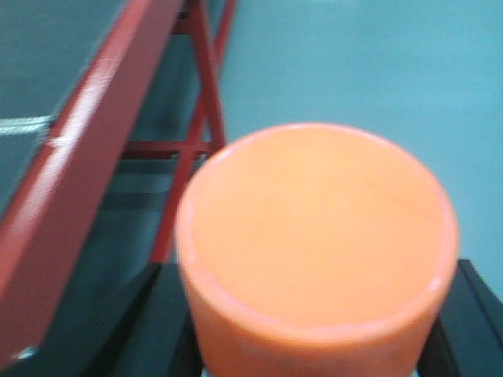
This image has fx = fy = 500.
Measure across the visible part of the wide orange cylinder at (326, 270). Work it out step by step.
True size: about 4.8 cm
Opposite edges: (181, 270), (453, 270)
Apparent size = 453 - 181 = 272 px
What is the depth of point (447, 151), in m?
1.630
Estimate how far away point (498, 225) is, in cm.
142.5
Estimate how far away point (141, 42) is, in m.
0.735
